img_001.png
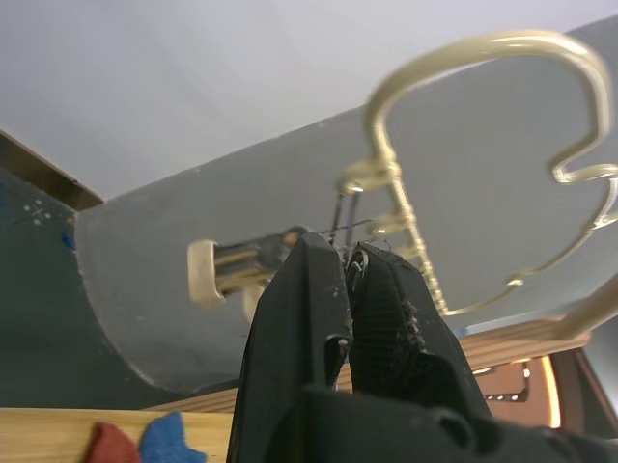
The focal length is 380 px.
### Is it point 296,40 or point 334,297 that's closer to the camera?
Point 334,297

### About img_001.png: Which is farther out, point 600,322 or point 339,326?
Point 600,322

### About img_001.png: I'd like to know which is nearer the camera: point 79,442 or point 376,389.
Point 376,389

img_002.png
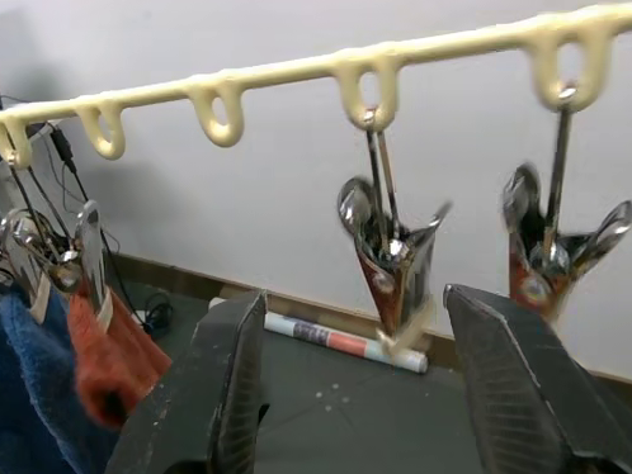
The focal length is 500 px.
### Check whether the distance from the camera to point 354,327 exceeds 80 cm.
Yes

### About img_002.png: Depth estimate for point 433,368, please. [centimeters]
111.9 cm

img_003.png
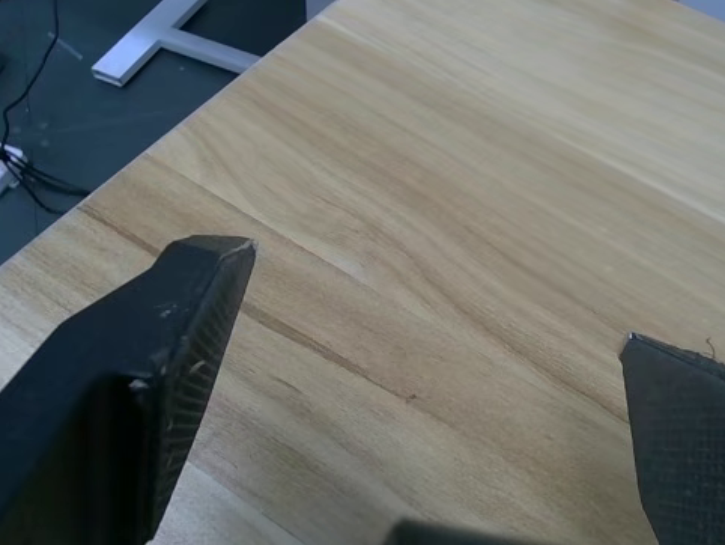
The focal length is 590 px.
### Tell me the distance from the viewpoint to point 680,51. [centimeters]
22.7 cm

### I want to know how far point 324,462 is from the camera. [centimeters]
13.6 cm

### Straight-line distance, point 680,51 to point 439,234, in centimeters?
13.8 cm

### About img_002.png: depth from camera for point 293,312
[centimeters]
124.6 cm

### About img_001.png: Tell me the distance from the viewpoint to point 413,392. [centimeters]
6.5 cm

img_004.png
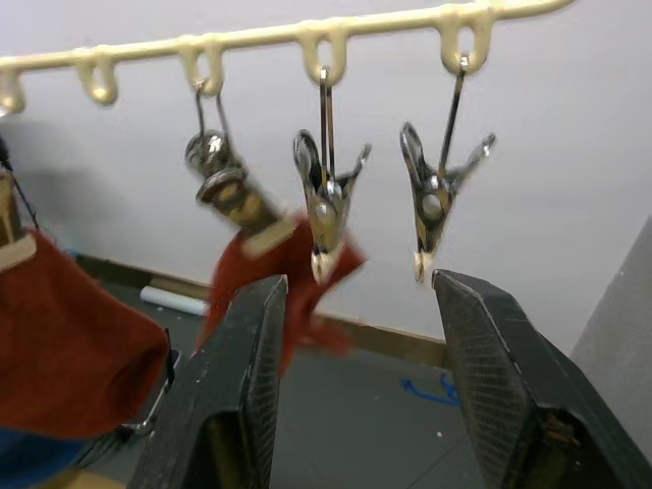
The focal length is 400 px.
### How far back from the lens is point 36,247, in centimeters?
22.7 cm

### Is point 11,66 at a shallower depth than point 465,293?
No

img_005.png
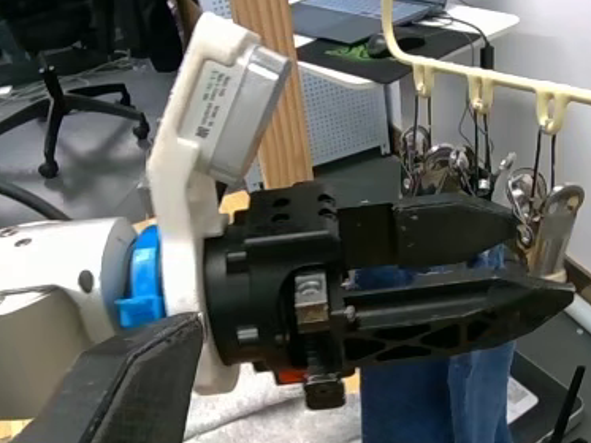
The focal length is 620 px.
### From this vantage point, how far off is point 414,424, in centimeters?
29.6 cm

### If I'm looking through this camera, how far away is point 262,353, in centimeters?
18.8 cm

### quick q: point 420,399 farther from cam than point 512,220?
Yes

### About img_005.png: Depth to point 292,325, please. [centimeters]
18.4 cm

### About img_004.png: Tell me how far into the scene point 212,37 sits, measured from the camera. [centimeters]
16.1 cm

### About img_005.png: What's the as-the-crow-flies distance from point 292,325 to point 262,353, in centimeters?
1.3 cm

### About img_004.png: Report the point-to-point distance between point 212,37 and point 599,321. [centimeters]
94.7 cm

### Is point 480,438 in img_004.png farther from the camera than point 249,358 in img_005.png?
No

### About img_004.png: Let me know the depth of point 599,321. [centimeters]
82.6 cm

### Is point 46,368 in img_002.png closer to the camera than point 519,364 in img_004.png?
No

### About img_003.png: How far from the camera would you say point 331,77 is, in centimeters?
22.0 cm

